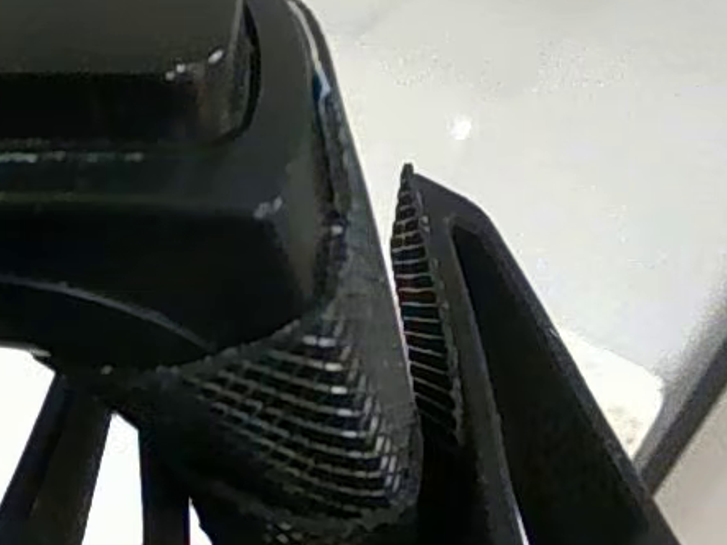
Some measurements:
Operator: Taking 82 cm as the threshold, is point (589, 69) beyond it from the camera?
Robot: No.
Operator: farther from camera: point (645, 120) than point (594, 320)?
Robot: No.
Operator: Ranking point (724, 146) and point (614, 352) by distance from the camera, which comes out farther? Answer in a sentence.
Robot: Point (614, 352) is further away.
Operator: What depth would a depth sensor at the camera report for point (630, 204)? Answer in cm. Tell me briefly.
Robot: Approximately 38.3 cm.
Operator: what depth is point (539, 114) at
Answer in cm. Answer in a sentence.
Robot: Its depth is about 38.1 cm.
